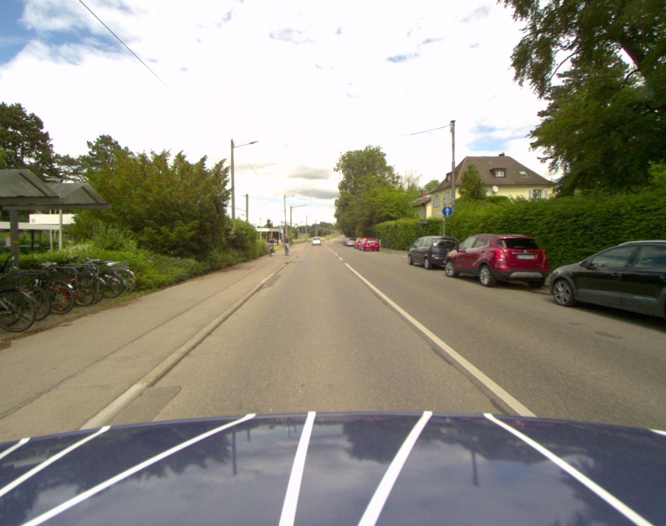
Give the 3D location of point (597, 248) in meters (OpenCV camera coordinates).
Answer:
(8.47, -0.51, 11.64)

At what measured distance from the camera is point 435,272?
658 inches

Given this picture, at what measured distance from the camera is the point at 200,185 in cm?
1640

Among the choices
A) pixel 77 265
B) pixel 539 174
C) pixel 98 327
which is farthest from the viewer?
pixel 539 174

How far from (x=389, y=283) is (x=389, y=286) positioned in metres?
0.59

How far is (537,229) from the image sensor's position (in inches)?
557

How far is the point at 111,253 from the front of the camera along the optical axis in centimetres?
1058

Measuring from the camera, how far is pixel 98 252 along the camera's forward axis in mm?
10174

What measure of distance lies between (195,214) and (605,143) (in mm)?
18265

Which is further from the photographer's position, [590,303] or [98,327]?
[590,303]

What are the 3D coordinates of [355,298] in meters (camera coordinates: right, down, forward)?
(0.58, 0.96, 9.58)

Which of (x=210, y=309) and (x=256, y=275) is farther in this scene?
(x=256, y=275)

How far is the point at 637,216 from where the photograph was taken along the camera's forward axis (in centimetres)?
1025

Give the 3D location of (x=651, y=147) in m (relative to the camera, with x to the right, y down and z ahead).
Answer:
(13.68, -5.04, 15.45)

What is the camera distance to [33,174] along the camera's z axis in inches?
1394

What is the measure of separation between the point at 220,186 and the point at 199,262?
364cm

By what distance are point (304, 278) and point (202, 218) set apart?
4.89 m

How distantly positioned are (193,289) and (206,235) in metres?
4.11

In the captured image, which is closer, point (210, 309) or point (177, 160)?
point (210, 309)

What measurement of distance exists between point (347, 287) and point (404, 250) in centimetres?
2619

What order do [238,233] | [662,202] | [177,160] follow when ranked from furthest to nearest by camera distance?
1. [238,233]
2. [177,160]
3. [662,202]

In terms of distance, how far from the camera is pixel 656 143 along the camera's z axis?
15.6 metres

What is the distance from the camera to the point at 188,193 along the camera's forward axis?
1275cm
